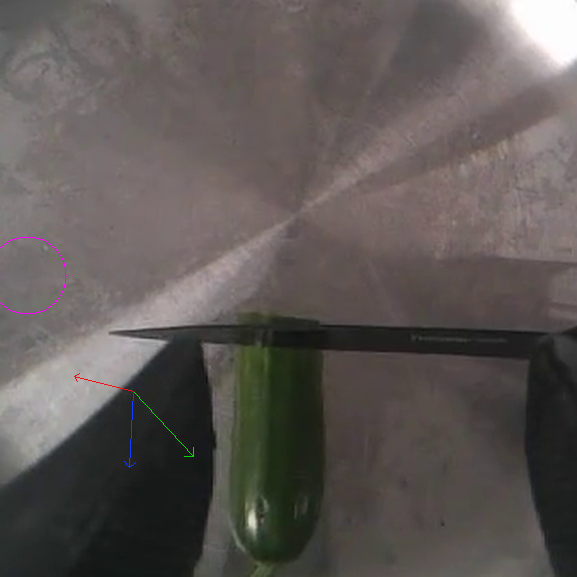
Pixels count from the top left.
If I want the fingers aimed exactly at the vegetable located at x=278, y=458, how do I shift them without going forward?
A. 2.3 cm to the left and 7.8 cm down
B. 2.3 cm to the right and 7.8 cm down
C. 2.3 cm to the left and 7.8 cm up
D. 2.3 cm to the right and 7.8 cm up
A
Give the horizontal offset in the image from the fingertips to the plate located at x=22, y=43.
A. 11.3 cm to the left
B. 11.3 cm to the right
A
